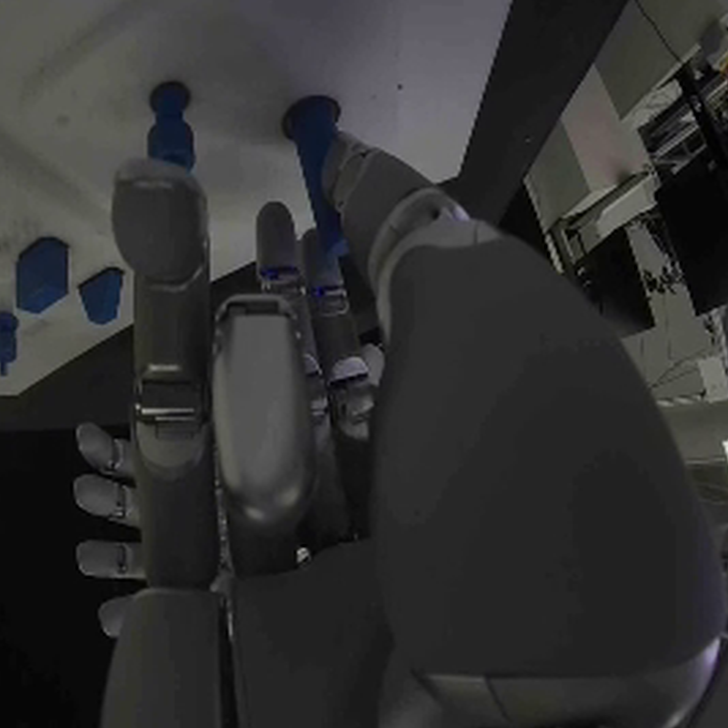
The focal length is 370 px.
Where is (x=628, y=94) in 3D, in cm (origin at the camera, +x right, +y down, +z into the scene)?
(67.7, -55.7, 68.4)

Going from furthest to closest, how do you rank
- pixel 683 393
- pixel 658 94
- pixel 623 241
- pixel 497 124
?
pixel 683 393, pixel 623 241, pixel 658 94, pixel 497 124

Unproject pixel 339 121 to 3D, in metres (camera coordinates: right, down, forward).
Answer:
(-0.011, -0.074, 0.130)

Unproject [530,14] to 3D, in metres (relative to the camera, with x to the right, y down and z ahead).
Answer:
(0.064, -0.111, 0.109)

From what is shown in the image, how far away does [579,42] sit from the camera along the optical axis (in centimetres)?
13.0

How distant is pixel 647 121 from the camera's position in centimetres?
76.5

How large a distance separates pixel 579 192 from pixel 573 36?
1.225m

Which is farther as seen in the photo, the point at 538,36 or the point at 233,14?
the point at 538,36

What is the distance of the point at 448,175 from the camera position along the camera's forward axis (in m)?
0.217

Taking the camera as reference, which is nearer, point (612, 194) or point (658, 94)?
point (658, 94)

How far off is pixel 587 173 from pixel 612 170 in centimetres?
13.6

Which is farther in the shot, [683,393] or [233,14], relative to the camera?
[683,393]

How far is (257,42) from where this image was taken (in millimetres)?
85

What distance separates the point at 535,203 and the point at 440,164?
4.214 feet

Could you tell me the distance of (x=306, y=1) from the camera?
7.8cm

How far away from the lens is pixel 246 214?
6.54 inches

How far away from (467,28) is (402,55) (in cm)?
2.7

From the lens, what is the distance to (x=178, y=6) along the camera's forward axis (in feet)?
0.217

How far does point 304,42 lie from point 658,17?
3.345ft

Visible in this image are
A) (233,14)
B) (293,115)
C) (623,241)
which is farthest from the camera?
(623,241)

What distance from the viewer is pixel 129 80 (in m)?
0.078

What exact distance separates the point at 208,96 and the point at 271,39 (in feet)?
0.081

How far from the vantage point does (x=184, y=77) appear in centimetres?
8.6
